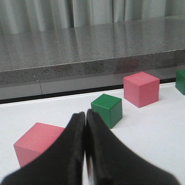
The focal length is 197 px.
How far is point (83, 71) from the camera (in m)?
0.533
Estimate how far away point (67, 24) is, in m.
1.106
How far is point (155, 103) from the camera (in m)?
0.482
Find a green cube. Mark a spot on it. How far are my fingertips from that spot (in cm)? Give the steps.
Where the fingertips would meet: at (84, 137), depth: about 11.6 cm
Green cube: at (107, 109), depth: about 39.3 cm
Forward = object depth - fingertip depth = 39.3 - 11.6 = 27.7 cm
Right of the fingertips: about 4.6 cm
Down from the fingertips: about 2.3 cm
Straight-line distance = sqrt(forward^2 + right^2 + down^2) = sqrt(27.7^2 + 4.6^2 + 2.3^2) = 28.2 cm
